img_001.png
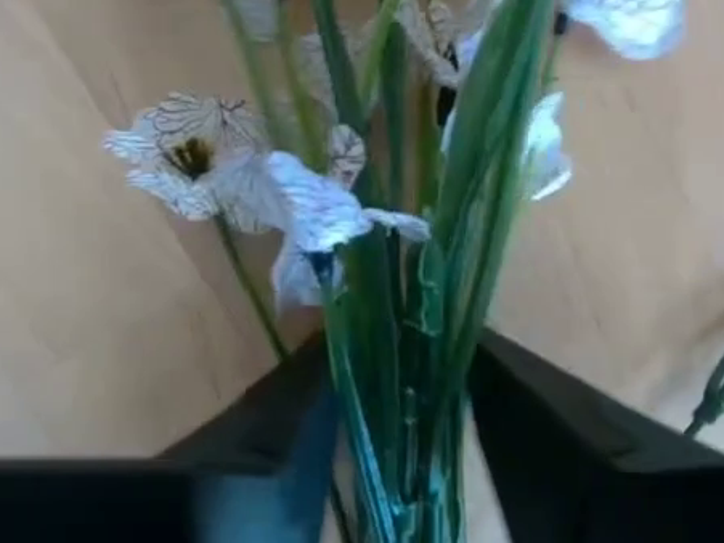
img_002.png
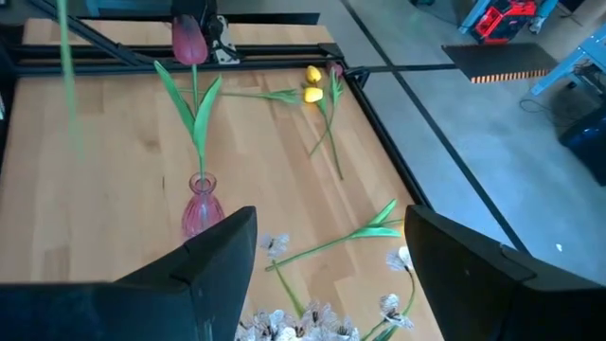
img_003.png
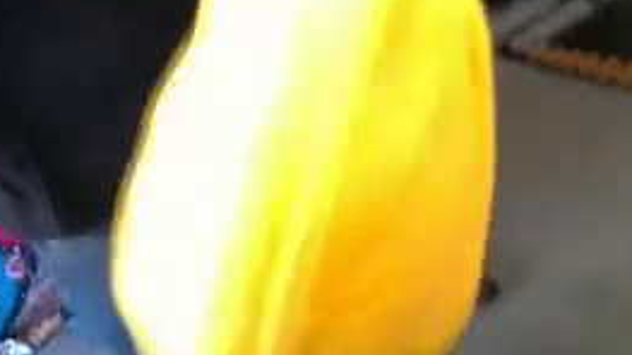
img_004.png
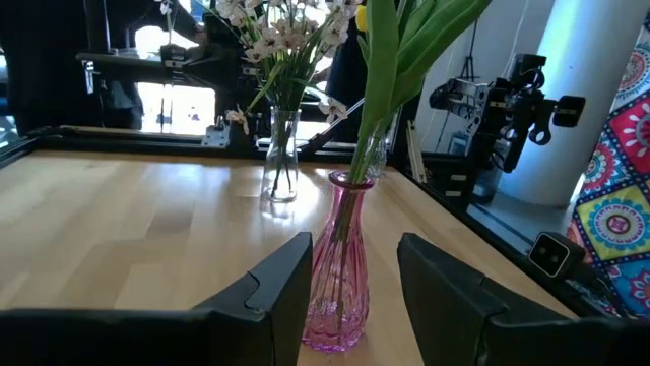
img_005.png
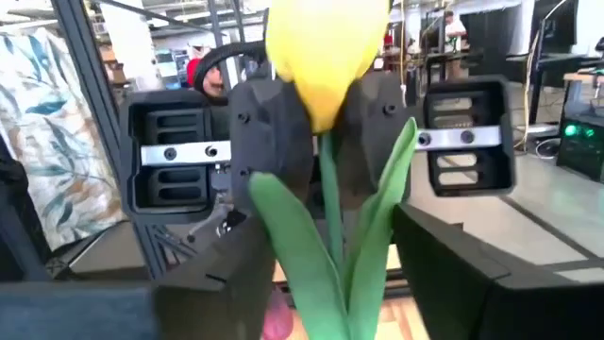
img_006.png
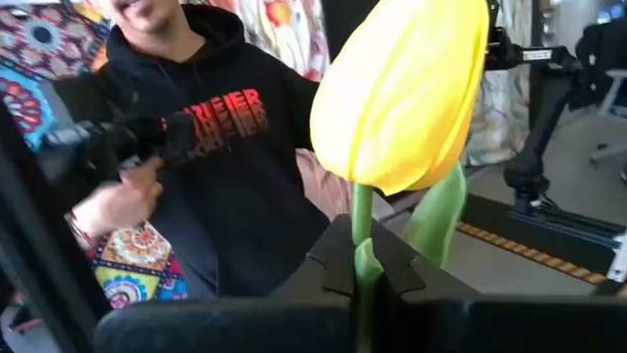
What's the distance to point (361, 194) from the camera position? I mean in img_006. 8.7 cm
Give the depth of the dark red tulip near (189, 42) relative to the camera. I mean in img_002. 30.4 cm
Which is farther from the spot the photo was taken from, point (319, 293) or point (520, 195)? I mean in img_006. Point (520, 195)
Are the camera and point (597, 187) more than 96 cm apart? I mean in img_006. Yes
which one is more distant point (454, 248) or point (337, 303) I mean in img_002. Point (337, 303)
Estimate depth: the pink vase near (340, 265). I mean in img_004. 26.4 cm
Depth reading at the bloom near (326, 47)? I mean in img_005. 9.6 cm
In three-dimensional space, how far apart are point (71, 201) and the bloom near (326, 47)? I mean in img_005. 329.6 cm
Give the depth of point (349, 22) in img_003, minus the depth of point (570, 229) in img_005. -208.2 cm
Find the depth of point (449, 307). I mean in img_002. 8.2 cm
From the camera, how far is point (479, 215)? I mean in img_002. 183.9 cm
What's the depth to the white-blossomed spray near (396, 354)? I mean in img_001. 9.3 cm
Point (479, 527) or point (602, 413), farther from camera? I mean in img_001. Point (479, 527)
